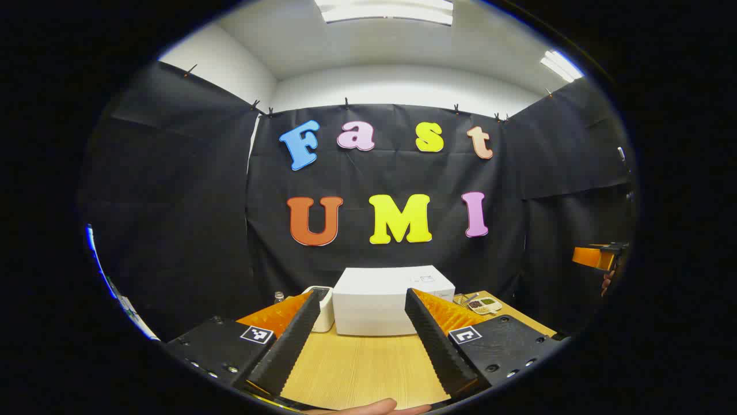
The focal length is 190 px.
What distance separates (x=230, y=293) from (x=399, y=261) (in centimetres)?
94.1

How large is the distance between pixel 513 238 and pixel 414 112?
3.680 feet

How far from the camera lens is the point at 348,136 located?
0.988m

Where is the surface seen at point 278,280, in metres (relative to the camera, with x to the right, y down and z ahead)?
(-0.497, 0.459, 0.900)

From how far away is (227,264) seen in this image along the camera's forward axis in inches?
27.35

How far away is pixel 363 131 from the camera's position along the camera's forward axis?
0.993m

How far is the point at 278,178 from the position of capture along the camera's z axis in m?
0.946

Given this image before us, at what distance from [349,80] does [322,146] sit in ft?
2.434

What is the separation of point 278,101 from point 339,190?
959 mm

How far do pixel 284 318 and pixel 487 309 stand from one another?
876 mm

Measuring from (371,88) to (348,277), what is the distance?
4.453ft

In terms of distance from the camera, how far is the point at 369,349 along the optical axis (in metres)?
0.436

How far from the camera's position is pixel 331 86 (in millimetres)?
1069

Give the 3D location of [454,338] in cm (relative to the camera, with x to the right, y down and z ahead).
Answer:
(4.3, 7.1, 6.1)

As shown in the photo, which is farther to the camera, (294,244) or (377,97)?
(377,97)

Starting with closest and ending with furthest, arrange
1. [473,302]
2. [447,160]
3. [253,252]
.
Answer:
1. [473,302]
2. [253,252]
3. [447,160]

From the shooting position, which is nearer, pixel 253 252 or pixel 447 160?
pixel 253 252

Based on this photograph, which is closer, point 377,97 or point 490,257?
point 490,257

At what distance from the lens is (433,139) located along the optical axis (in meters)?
0.990

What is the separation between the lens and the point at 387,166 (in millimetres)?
970

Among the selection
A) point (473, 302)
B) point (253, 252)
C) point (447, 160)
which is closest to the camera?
point (473, 302)

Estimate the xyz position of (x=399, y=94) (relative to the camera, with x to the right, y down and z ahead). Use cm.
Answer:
(23.8, -93.4, 104.8)

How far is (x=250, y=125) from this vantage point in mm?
842
